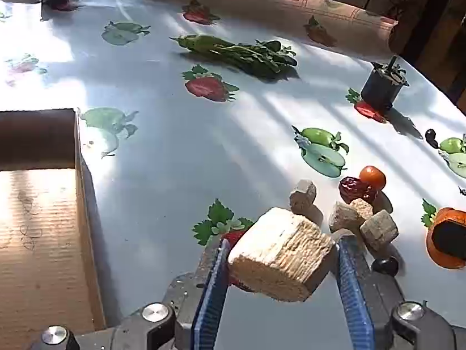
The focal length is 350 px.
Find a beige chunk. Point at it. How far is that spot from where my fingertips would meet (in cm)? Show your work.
Where the fingertips would meet: at (282, 244), depth ≈ 13.1 cm
Beige chunk: at (283, 256), depth ≈ 10.6 cm
Forward = object depth - fingertip depth = 10.6 - 13.1 = -2.5 cm
Right of the fingertips ≈ 0.0 cm
Down from the fingertips ≈ -0.3 cm
Total distance = √(forward² + right² + down²) = √((-2.5)² + 0.0² + (-0.3)²) = 2.5 cm
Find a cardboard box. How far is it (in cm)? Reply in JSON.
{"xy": [8, 174], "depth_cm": 24.4}
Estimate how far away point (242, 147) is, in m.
0.384
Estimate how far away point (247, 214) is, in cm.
31.7
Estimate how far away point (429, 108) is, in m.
0.621
